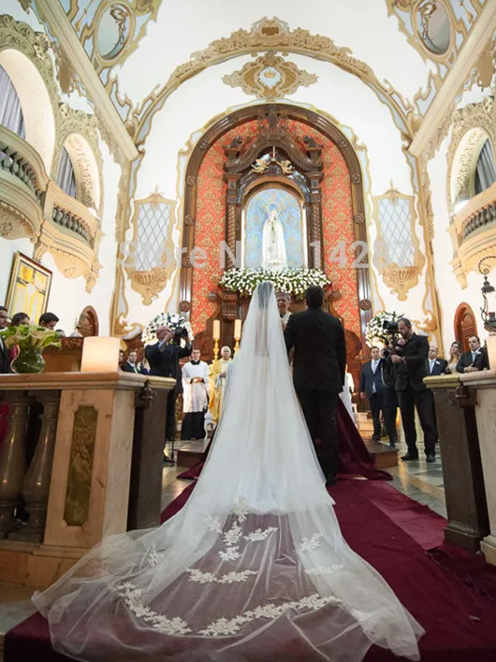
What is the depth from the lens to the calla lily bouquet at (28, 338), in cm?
268.6
